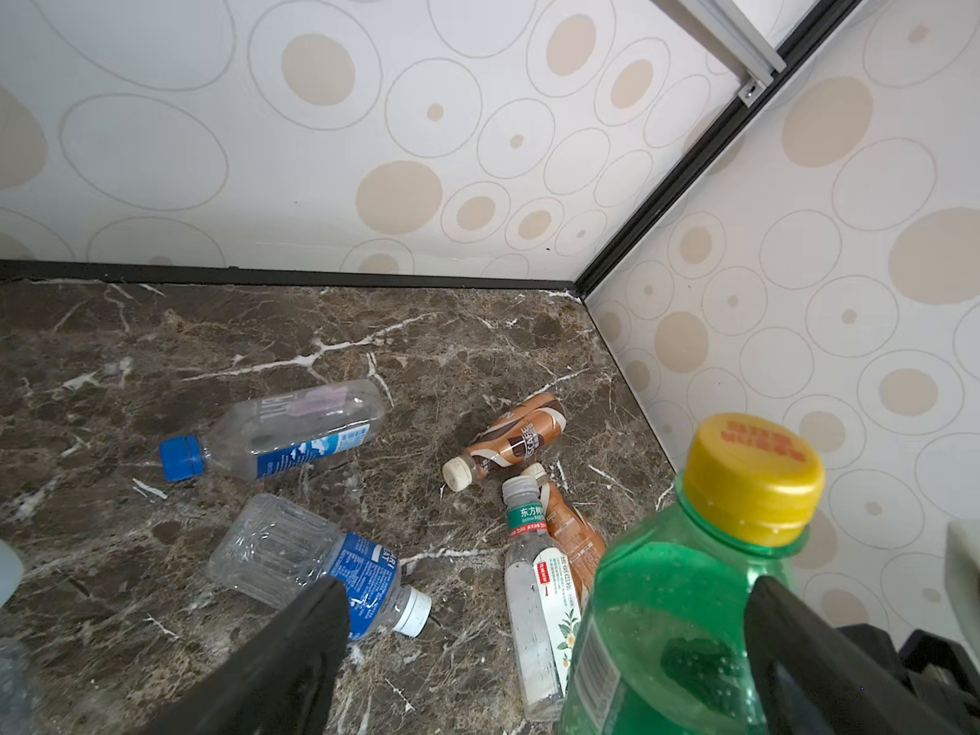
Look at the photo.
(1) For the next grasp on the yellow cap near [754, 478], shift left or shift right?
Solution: Easy: right.
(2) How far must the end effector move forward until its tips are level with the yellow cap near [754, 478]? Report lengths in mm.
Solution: I'd say 8 millimetres.
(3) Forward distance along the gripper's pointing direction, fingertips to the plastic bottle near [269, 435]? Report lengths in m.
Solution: 0.216 metres more.
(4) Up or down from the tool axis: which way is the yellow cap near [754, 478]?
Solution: In the gripper frame, the vertical direction toward the yellow cap near [754, 478] is up.
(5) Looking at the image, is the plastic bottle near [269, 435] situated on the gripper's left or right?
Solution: From what I can see, left.
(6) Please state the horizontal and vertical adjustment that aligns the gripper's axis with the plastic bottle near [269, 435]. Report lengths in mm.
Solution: Shift 219 millimetres to the left and 107 millimetres down.
